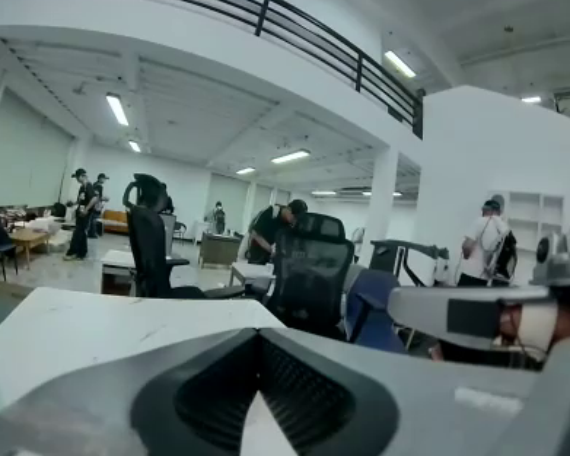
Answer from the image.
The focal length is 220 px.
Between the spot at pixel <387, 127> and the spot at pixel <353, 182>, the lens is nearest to the spot at pixel <387, 127>.
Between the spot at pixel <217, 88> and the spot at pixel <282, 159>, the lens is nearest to the spot at pixel <217, 88>.
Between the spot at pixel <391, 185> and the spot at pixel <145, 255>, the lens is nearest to the spot at pixel <145, 255>.
